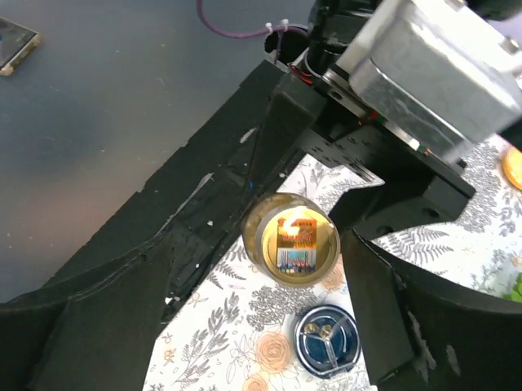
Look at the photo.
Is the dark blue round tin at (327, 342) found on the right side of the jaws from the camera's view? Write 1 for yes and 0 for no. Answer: 1
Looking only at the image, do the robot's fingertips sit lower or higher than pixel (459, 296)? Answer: higher
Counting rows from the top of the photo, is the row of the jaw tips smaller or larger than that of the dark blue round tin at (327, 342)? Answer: smaller
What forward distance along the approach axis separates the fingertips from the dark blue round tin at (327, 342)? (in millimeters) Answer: 22 mm
